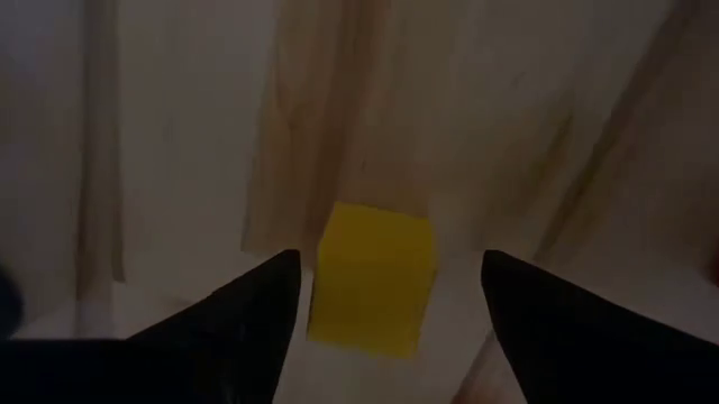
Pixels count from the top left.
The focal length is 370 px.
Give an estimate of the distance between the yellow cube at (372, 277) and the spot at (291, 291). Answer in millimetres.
22 millimetres
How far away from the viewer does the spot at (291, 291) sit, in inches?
3.7 inches
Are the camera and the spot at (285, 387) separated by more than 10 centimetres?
yes
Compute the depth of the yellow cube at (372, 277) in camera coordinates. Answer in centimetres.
8.8 centimetres
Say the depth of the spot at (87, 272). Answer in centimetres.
13.2 centimetres
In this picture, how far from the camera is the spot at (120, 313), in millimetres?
139 millimetres
